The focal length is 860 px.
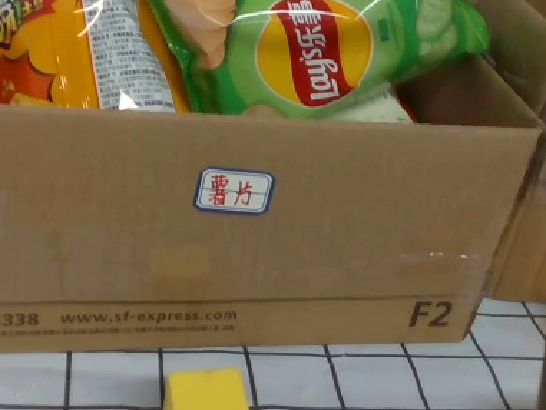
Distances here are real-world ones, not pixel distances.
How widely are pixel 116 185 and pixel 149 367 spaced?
11.3 cm

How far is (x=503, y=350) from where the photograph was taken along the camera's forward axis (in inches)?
20.65

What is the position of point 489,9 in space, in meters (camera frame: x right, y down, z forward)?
(0.141, -0.127, 0.559)

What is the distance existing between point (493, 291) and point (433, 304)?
77 mm

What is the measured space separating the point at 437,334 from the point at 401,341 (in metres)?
0.02

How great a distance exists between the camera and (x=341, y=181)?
0.43 meters

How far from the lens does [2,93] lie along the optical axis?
443mm

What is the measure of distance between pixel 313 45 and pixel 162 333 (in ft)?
0.57

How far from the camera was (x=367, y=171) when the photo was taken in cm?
43.3

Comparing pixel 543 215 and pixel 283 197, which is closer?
pixel 283 197

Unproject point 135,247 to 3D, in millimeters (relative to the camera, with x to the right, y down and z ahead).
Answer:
(-68, 21, 429)

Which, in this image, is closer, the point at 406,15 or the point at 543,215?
the point at 406,15

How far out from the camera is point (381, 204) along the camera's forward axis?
44.7 centimetres

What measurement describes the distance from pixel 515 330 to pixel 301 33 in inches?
9.26

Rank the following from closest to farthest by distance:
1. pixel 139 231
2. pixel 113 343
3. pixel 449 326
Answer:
pixel 139 231, pixel 113 343, pixel 449 326

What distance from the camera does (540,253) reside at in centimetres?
54.1

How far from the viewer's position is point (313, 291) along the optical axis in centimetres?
47.4

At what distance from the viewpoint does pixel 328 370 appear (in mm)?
487

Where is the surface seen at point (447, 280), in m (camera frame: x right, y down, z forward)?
(0.098, 0.042, 0.491)

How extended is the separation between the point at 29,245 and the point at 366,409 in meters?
0.20

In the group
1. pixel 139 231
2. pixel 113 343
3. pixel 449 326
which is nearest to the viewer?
pixel 139 231

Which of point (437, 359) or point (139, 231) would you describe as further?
point (437, 359)

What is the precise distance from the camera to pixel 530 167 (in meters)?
0.49
